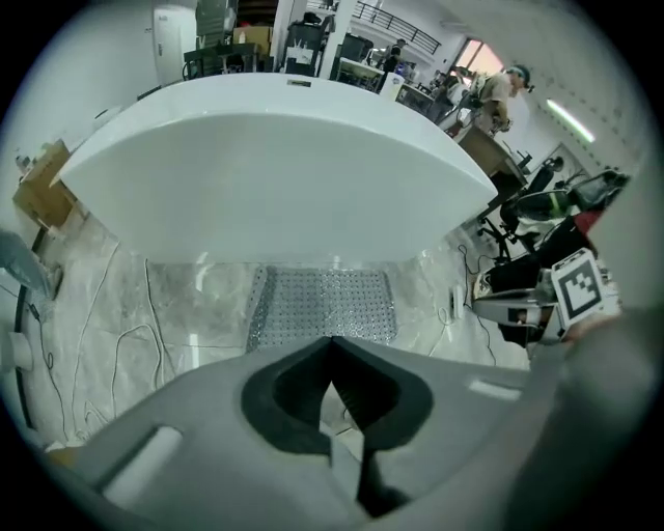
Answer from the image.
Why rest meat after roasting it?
Resting lets the juices settle so less runs out when the meat is cut.
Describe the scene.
A wide fisheye view shows a bright indoor workspace with a large, smooth white curved object in front of the camera. A grey textured sheet and several loose cables lie on the shiny floor. Furniture, equipment and a person in a cap can be seen in the background.
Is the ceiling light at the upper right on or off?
The ceiling light at the upper right is on.
Please determine how far apart the mat at column 322, row 306 and the surface at column 429, row 308 are.
58.8 cm.
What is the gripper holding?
The gripper doesn't appear to be holding anything.
From the camera's viewpoint, is the mat at column 322, row 306 closer in than the surface at column 374, row 285?
Yep.
